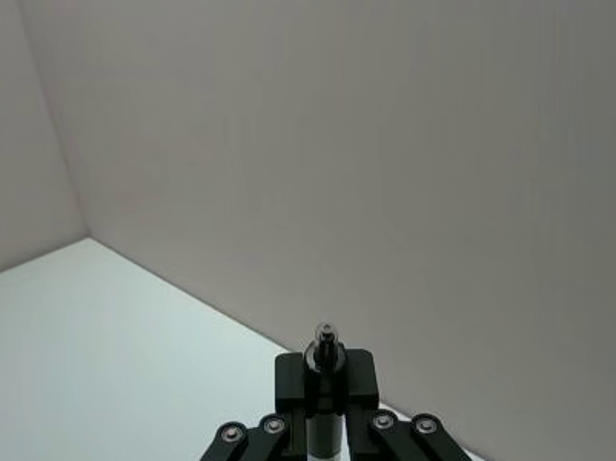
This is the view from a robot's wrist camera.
What is the direct line distance between the spot at pixel (165, 326) and the spot at pixel (34, 211)? In centimeters, please. Answer in JSON. Answer: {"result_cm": 37.2}
What's the straight distance from the spot at pixel (384, 235) over to the spot at pixel (8, 364)? In centimeters, please. Answer in JSON. Answer: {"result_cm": 44.3}
From the camera's point of view, is the spot at pixel (473, 62) more than 70 cm away? Answer in JSON. Answer: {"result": false}
